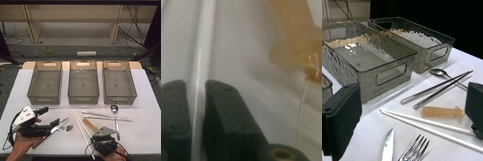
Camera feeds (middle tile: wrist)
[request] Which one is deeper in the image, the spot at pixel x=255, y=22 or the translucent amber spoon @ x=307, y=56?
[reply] the spot at pixel x=255, y=22
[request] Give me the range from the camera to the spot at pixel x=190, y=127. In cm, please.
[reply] 8 cm
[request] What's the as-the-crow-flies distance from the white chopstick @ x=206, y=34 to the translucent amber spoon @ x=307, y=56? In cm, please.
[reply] 4 cm
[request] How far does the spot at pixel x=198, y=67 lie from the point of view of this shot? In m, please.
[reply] 0.12 m
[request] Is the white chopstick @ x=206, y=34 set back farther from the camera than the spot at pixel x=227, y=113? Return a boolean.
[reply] true
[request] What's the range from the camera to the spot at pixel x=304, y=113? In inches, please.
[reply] 5 in
